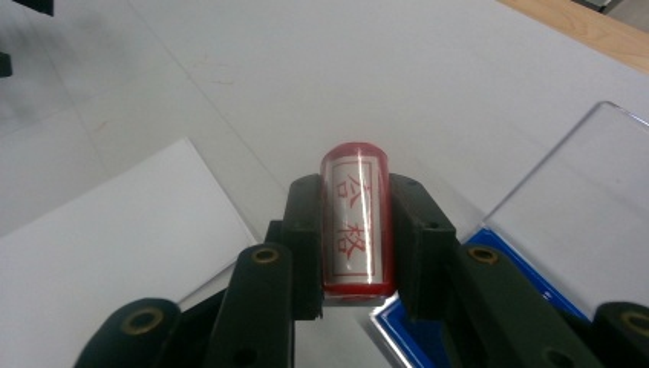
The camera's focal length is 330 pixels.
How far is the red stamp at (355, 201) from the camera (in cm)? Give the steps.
Actual size: about 4.5 cm
Edge pixels: (353, 143), (359, 300)
Size in the image = sqrt((359 - 353)^2 + (300 - 143)^2) = 157 px
Depth = focal length * actual size / size in the image = 330 * 4.5 / 157 = 9.5 cm
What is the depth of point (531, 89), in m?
0.27
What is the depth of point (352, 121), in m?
0.26
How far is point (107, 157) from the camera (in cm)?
24.5
